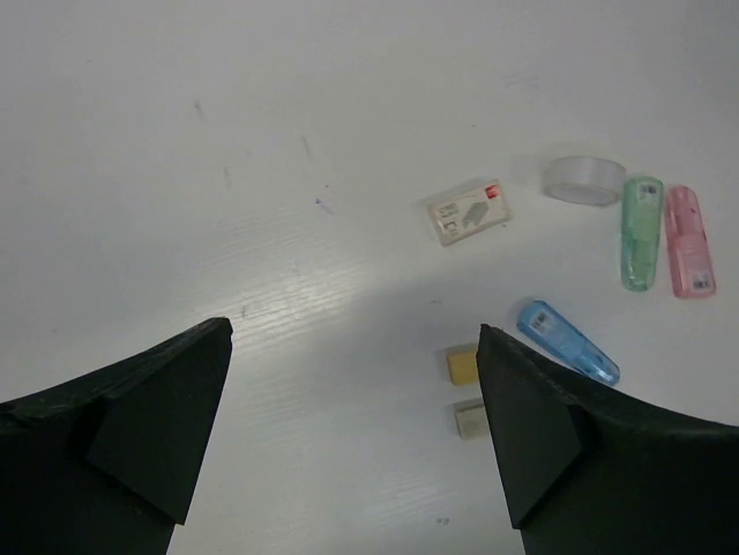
* **depth at point (135, 512) (mm):** 92
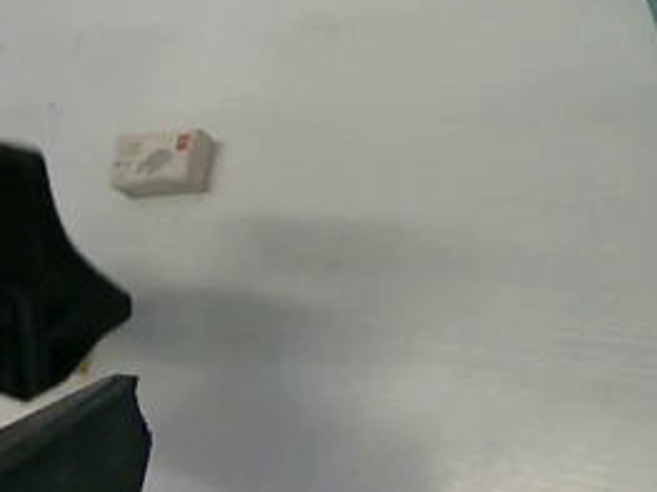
* **depth at point (488, 176) (mm):** 464
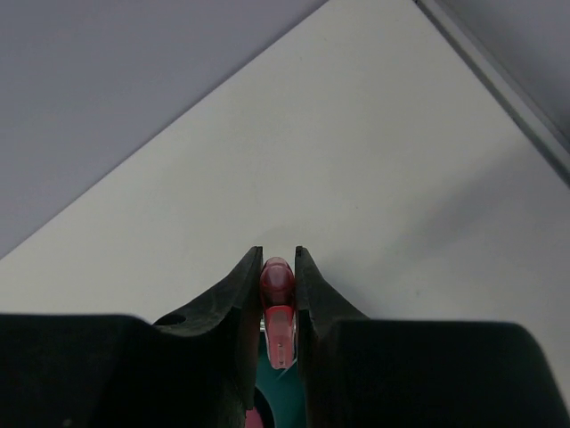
* **depth at point (71, 193) (mm):** 466
